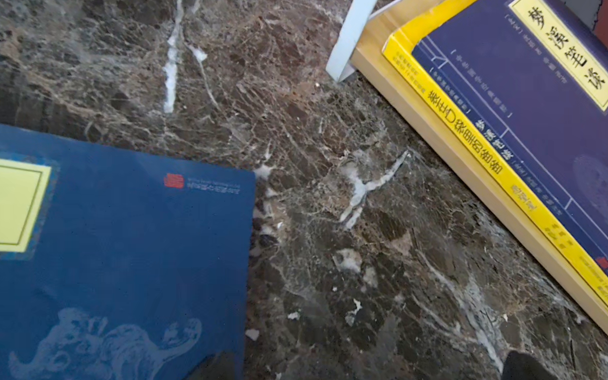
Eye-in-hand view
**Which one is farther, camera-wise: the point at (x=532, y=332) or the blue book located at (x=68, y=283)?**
Out of the point at (x=532, y=332) and the blue book located at (x=68, y=283), the one further from the camera is the point at (x=532, y=332).

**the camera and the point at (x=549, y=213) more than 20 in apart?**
No

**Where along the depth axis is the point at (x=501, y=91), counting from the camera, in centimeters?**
The depth of the point at (x=501, y=91) is 17.7 cm.

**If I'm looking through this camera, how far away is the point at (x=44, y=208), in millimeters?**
Looking through the camera, the point at (x=44, y=208) is about 143 mm away.

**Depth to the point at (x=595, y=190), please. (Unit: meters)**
From the viewpoint of this photo, the point at (x=595, y=190) is 0.166 m away.

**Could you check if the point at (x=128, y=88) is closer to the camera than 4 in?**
No

